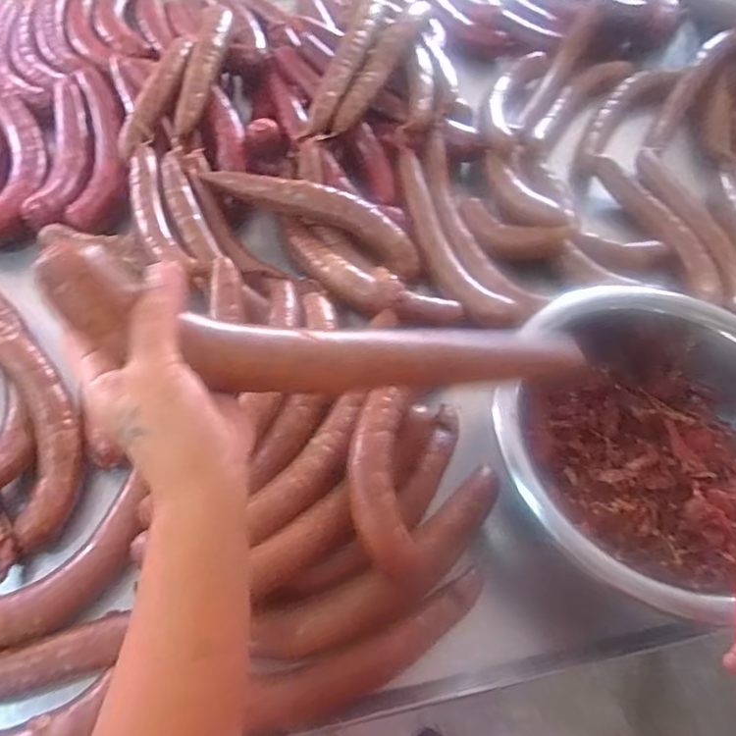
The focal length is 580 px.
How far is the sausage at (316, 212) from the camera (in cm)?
66.1
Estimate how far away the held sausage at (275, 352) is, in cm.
33.4
